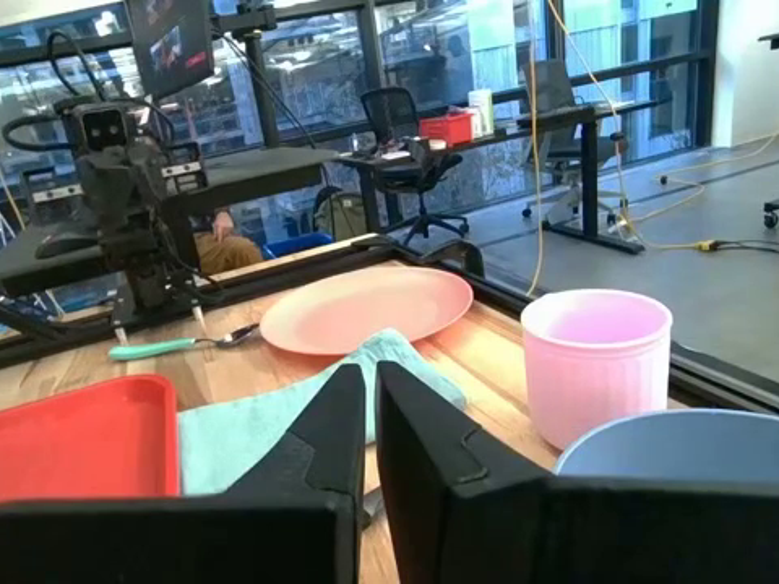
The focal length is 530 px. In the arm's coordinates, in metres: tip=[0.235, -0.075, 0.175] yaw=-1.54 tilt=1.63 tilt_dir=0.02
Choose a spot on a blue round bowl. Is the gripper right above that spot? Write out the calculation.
Blue round bowl: at (685, 445)
Spot straight below the gripper: below the picture
Offset right in the picture ≈ 0.152 m
Offset up in the picture ≈ 0.128 m
Picture right, in the arm's axes = (cos(yaw), sin(yaw)) = (cos(-1.54), sin(-1.54)) = (0.031, -1.000)
Picture up, in the arm's axes = (-sin(yaw), cos(yaw)) = (1.000, 0.031)
Move = offset right × picture right + offset up × picture up = 0.152 × (0.031, -1.000) + 0.128 × (1.000, 0.031) = (0.133, -0.148) m
Target = tip + move = (0.235, -0.075) + (0.133, -0.148) = (0.368, -0.223) m
Length of the move = √(0.133² + (-0.148)²) = 0.199 m
Lined up (within 0.02 m)? 0.199 ≥ 0.02, so no
